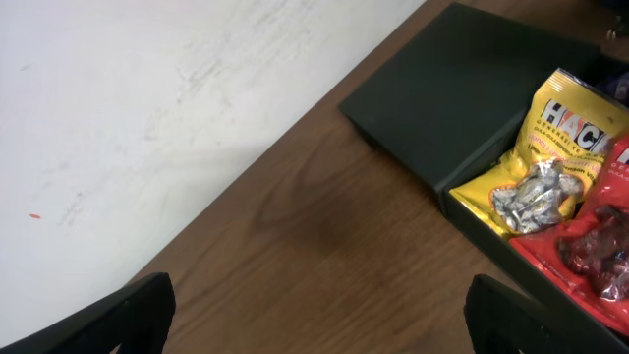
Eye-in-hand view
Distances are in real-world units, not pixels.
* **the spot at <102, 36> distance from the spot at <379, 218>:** 15.1 in.
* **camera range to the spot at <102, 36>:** 13.9 in.
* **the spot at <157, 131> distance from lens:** 17.4 in.
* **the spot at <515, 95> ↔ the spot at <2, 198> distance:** 23.4 in.
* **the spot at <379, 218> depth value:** 15.7 in.
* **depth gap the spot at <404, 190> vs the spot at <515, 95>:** 3.8 in.
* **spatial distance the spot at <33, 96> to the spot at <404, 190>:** 17.3 in.
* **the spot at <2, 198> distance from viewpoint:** 15.3 in.
